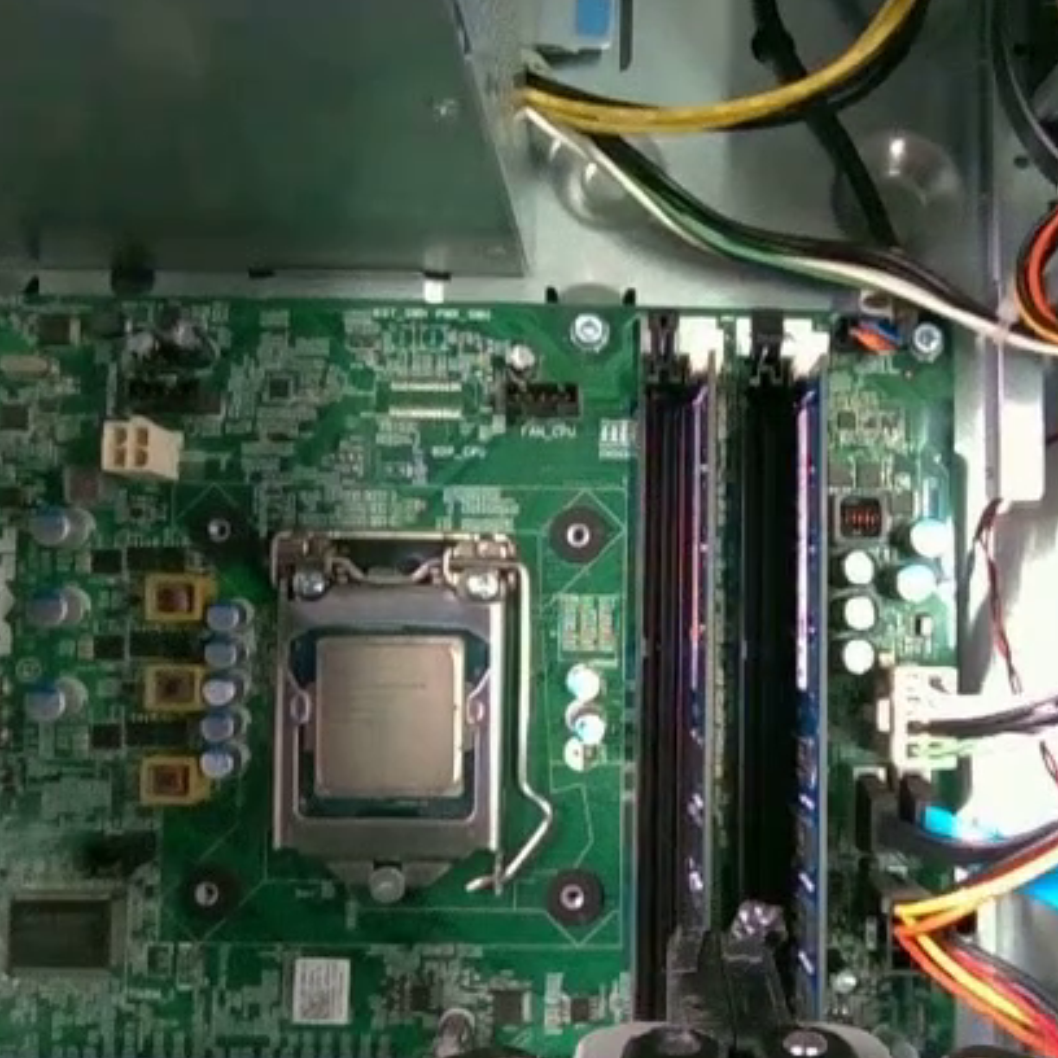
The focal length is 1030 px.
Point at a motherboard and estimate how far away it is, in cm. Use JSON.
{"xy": [302, 745], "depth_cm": 20.7}
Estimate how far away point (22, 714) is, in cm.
21.1
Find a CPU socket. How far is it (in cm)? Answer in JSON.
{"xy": [398, 727], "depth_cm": 20.8}
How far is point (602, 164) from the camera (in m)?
0.212
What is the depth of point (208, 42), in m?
0.137
